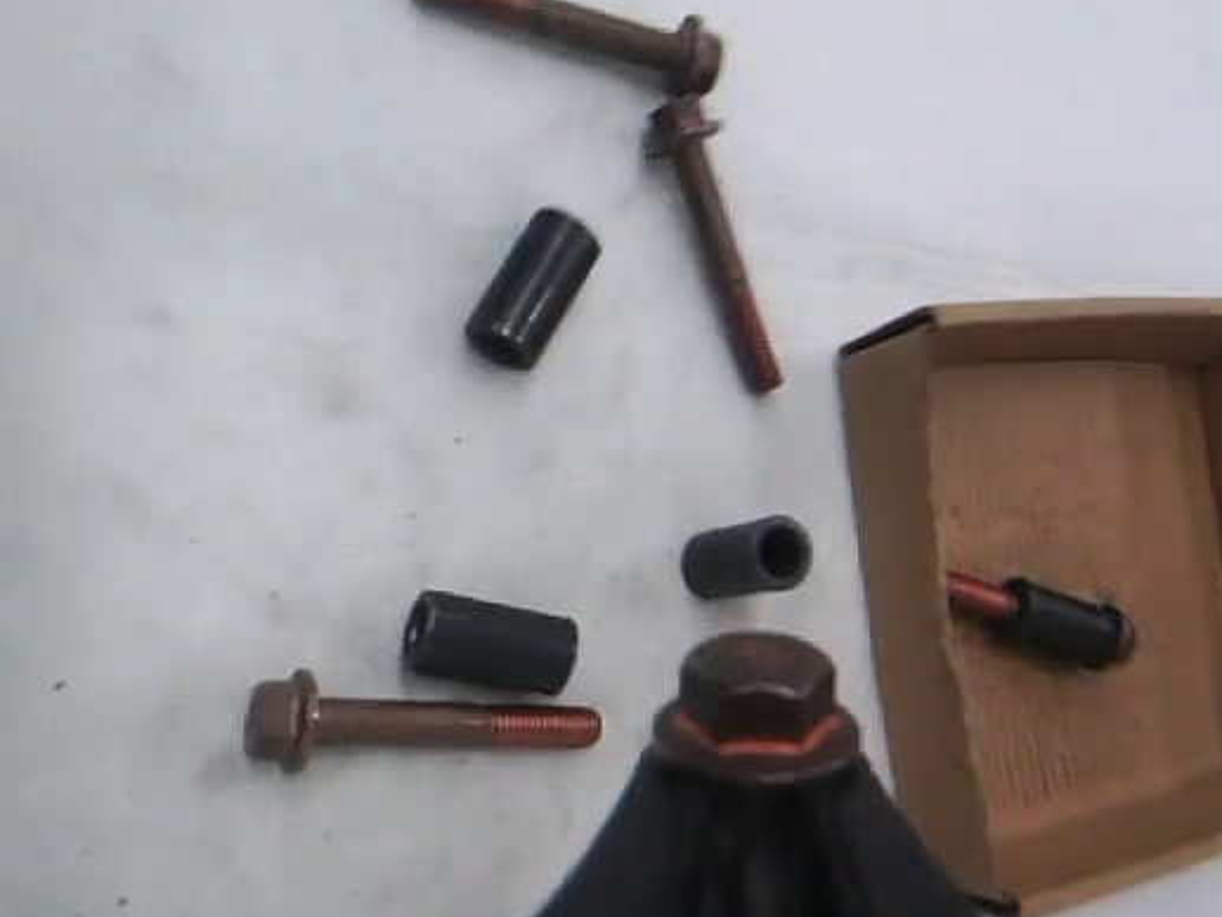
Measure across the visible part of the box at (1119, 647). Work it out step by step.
True span ≈ 15.0 cm
Endpoints: (1065, 304), (1155, 873)
Span in pixels = √((1155 - 1065)² + (873 - 304)²) = 576 px
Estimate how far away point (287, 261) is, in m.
0.243
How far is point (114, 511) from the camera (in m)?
0.224
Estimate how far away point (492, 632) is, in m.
0.245
